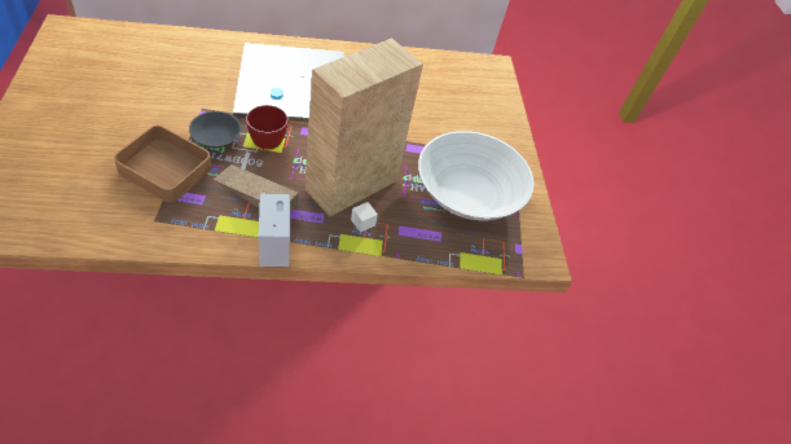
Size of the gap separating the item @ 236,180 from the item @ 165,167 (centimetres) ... 1.4
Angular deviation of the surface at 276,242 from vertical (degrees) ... 2
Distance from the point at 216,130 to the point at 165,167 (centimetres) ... 10.7
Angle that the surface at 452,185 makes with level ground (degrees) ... 1
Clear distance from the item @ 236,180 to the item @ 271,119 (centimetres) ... 5.1
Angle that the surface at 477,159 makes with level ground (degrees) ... 42
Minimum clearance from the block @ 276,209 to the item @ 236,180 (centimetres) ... 0.7
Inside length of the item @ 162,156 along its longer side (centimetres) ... 10.5
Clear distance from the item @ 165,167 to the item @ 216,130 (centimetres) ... 1.1
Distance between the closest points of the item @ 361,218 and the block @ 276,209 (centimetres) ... 9.1
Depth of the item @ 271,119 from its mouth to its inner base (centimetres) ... 4.0
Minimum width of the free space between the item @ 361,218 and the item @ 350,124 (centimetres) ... 2.1
